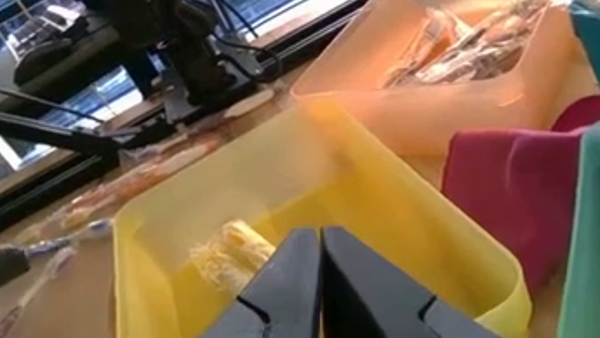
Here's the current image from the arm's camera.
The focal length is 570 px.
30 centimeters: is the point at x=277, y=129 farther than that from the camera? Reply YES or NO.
YES
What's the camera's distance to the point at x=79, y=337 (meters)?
0.428 meters
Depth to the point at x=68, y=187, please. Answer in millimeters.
664 millimeters
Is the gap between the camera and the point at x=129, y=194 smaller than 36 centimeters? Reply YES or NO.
NO
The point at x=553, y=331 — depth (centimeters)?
27.3 centimeters
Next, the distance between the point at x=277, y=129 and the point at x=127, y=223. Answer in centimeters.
13.4 centimeters
